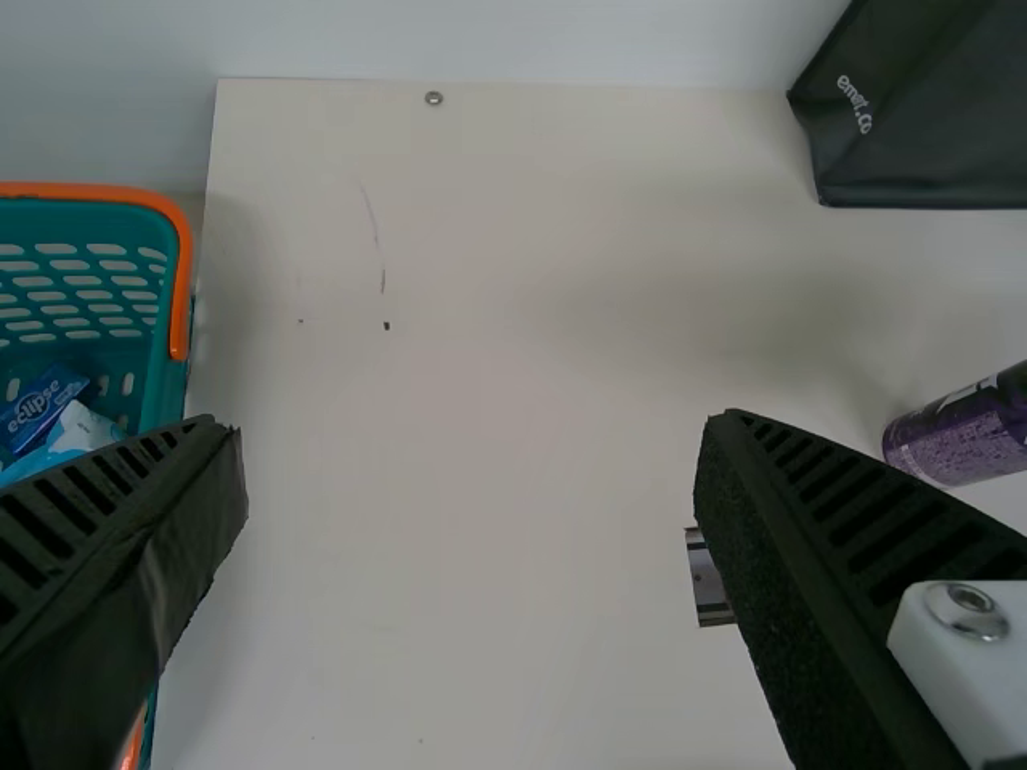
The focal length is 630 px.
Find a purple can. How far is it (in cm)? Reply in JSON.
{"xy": [968, 437], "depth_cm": 36.3}
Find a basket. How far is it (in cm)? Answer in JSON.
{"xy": [93, 255], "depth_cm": 43.8}
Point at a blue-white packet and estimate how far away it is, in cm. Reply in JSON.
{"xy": [81, 432], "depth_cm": 46.2}
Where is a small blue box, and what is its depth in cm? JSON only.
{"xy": [26, 417], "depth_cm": 49.3}
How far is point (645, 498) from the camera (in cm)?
40.8
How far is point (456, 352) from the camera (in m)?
0.430
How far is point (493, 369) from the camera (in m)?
0.429
